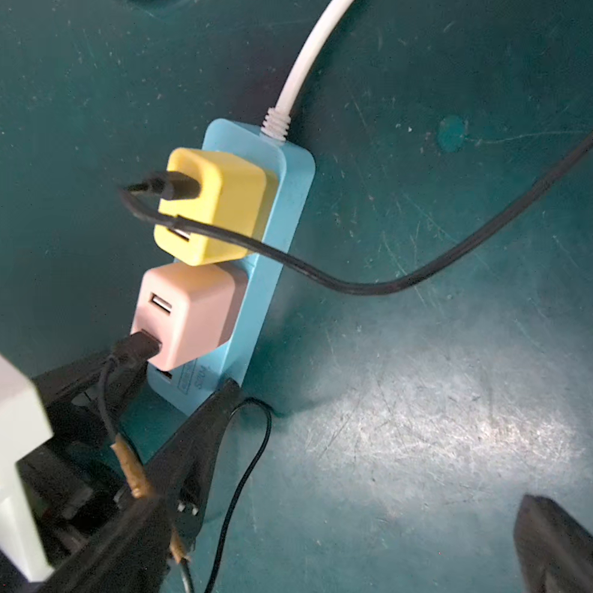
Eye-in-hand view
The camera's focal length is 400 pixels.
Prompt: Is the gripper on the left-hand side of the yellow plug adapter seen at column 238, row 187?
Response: No

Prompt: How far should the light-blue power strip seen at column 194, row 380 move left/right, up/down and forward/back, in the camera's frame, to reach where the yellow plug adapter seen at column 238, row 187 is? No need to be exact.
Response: 40 millimeters to the right, 92 millimeters up, 63 millimeters back

